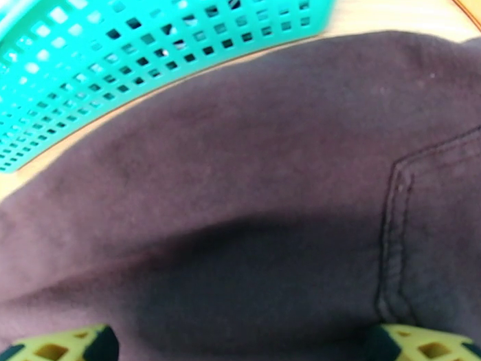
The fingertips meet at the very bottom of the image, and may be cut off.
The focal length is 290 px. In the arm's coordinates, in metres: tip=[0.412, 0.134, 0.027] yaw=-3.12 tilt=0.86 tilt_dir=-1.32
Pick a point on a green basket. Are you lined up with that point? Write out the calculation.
Green basket: at (68, 53)
Spot straight below the gripper: (255, 341)
Offset right in the image ≈ -0.070 m
Offset up in the image ≈ 0.113 m
Image right, in the arm's axes = (cos(yaw), sin(yaw)) = (cos(-3.12), sin(-3.12)) = (-1.000, -0.022)
Image up, in the arm's axes = (-sin(yaw), cos(yaw)) = (0.022, -1.000)
Move = offset right × image right + offset up × image up = -0.070 × (-1.000, -0.022) + 0.113 × (0.022, -1.000) = (0.072, -0.111) m
New position = tip + move = (0.412, 0.134) + (0.072, -0.111) = (0.484, 0.023) m
Length of the move = √(0.072² + (-0.111)²) = 0.132 m
Lined up (within 0.02 m)? 0.132 ≥ 0.02, so no
